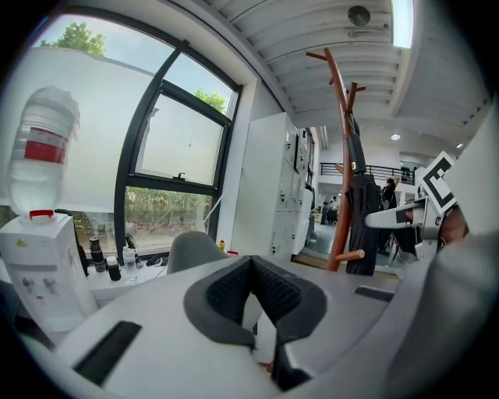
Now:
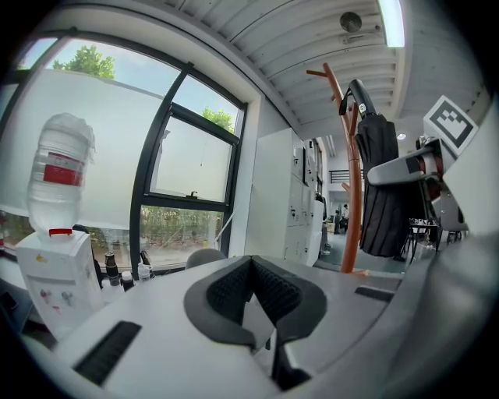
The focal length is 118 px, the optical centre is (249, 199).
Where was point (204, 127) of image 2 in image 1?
[195, 106]
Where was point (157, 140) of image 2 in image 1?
[145, 118]
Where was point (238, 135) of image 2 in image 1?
[230, 118]
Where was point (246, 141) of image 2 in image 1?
[239, 124]
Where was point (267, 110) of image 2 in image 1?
[263, 94]
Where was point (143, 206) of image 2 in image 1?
[128, 189]
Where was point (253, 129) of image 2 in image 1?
[247, 112]
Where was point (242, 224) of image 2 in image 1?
[230, 208]
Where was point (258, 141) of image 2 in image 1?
[251, 124]
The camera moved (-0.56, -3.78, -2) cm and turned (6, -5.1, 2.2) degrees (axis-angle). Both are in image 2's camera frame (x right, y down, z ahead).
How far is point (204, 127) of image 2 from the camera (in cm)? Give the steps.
Same point in image 1: (195, 106)
Lens distortion: too large to triangulate
Estimated depth ~ 105.4 cm
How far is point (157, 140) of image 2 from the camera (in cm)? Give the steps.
Same point in image 1: (145, 118)
Lens distortion: too large to triangulate
Estimated depth ~ 76.7 cm
